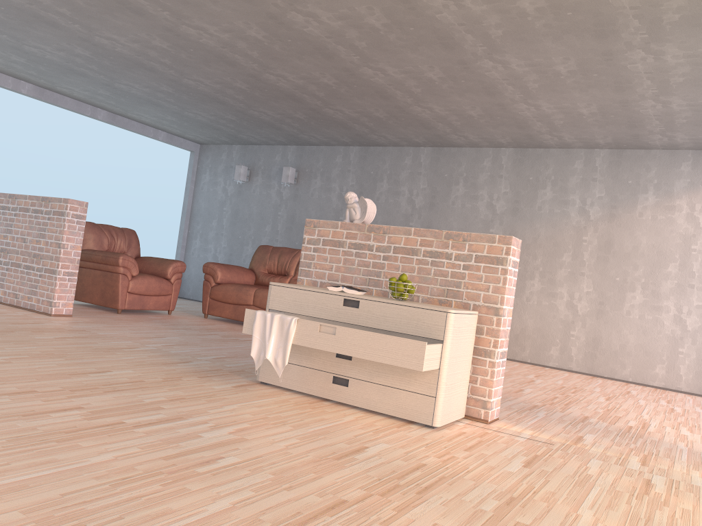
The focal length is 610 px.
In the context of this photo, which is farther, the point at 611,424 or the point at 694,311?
the point at 694,311

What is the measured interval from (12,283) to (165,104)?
2842mm

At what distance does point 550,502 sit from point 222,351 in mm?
3035

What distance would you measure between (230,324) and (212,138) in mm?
3474

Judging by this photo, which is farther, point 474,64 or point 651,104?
point 651,104

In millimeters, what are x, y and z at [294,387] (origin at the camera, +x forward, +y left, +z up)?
(3488, 325, -718)

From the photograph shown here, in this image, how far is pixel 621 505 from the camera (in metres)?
2.27

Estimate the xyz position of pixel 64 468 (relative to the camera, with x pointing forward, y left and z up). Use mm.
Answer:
(1888, 889, -638)

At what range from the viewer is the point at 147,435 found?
2.33 meters

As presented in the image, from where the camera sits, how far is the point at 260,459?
87.9 inches

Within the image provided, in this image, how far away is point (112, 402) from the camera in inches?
108

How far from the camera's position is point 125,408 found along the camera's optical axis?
8.77 feet

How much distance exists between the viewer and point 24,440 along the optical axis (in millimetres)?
2091

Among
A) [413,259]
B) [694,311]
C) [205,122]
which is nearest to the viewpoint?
[413,259]

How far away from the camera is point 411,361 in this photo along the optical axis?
2918mm

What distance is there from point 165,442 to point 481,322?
1882 mm

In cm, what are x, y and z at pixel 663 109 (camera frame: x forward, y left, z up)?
(515, -265, 130)

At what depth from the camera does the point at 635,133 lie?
595 cm

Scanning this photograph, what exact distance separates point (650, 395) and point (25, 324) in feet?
17.7

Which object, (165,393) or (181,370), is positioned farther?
(181,370)

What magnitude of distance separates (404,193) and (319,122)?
144cm

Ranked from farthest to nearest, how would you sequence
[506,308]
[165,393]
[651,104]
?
1. [651,104]
2. [506,308]
3. [165,393]

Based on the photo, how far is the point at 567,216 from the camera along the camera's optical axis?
22.3 ft
